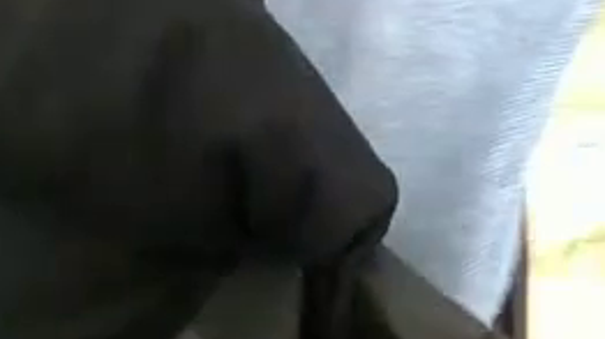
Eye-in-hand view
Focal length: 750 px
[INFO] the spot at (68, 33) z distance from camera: 4.2 inches.
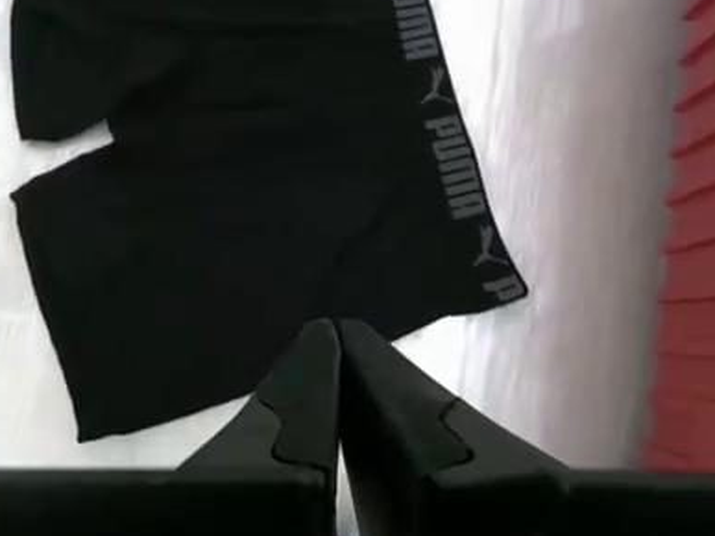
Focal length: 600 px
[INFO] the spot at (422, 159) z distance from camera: 17.9 inches.
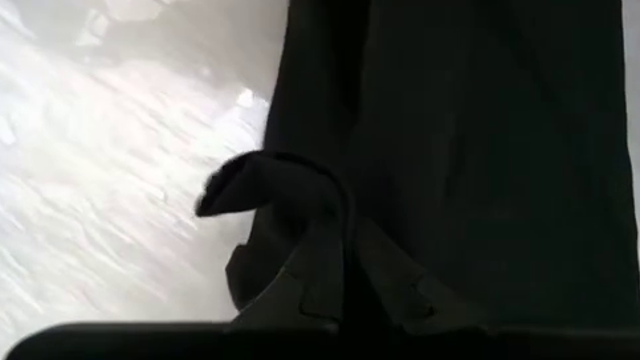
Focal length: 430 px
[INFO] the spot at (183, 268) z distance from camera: 8.8 inches.
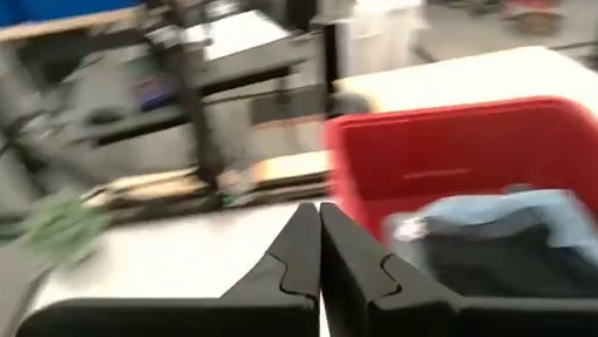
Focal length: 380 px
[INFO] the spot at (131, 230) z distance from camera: 33.7 inches.
